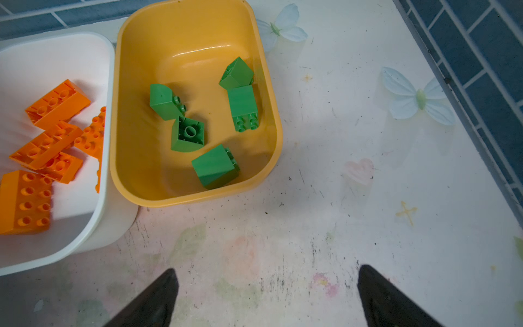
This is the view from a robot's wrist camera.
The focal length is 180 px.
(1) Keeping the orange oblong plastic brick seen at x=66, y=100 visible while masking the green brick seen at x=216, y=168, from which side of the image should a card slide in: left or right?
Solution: Right
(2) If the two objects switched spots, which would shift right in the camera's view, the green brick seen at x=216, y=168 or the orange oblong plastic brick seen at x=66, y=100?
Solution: The orange oblong plastic brick
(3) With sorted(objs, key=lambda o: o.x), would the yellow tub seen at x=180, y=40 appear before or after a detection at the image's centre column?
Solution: Before
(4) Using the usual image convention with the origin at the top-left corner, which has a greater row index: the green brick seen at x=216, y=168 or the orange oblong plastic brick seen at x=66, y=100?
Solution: The green brick
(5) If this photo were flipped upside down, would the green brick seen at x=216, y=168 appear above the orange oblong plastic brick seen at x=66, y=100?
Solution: Yes
